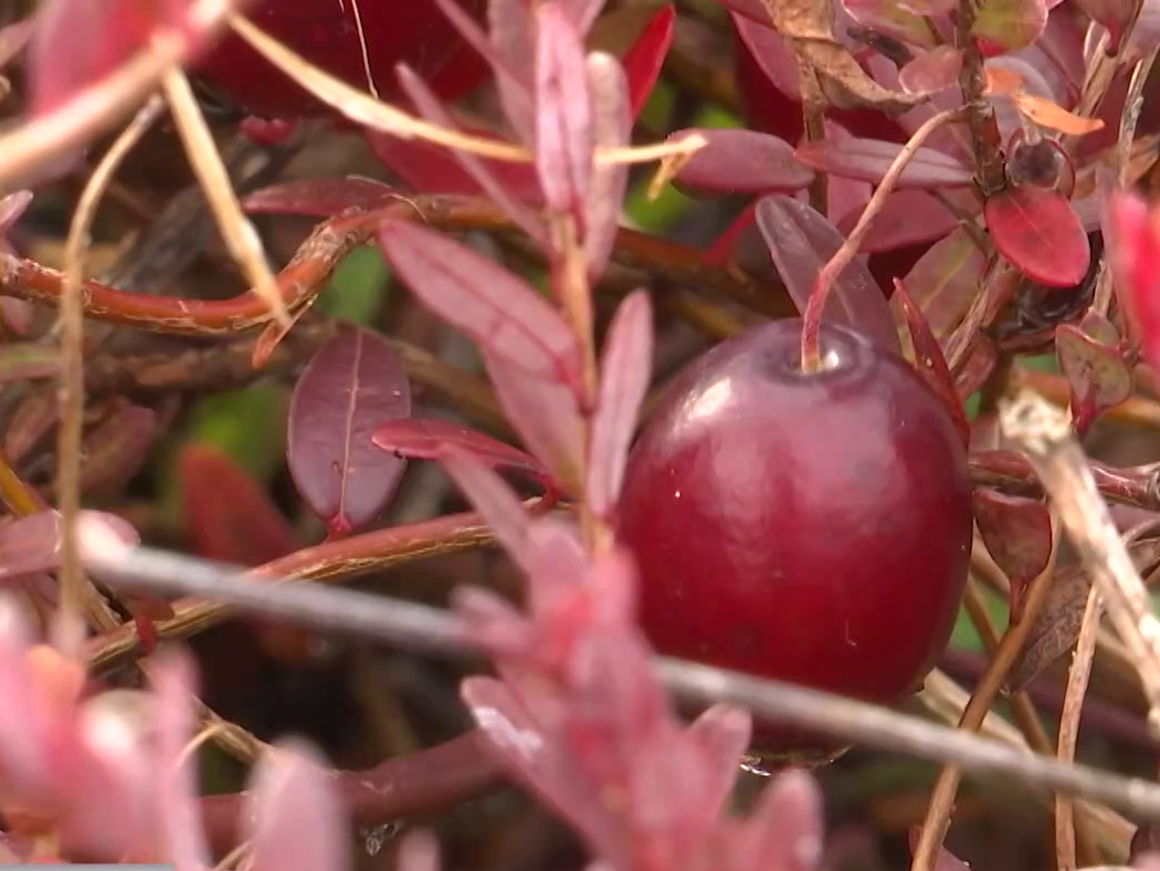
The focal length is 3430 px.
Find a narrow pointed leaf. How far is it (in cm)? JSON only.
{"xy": [620, 398], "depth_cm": 12.0}
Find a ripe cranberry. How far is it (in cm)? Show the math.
Pixel: (800, 518)
Endpoints: (745, 336), (858, 698)
Span in the image = sqrt((858 - 745)^2 + (698 - 336)^2) = 379 px
Actual span ≈ 1.6 cm
Depth = focal length * actual span / span in the image = 3430 * 1.6 / 379 = 14.5 cm
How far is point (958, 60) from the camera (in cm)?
15.5
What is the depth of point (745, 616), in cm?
14.8
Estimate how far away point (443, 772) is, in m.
0.182
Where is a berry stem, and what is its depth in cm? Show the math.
Pixel: (861, 234)
Endpoints: (804, 370), (952, 108)
Span in the image = sqrt((952 - 804)^2 + (370 - 108)^2) = 301 px
Actual span ≈ 1.3 cm
Depth = focal length * actual span / span in the image = 3430 * 1.3 / 301 = 14.8 cm
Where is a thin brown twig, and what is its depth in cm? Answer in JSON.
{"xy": [1148, 642], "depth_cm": 12.0}
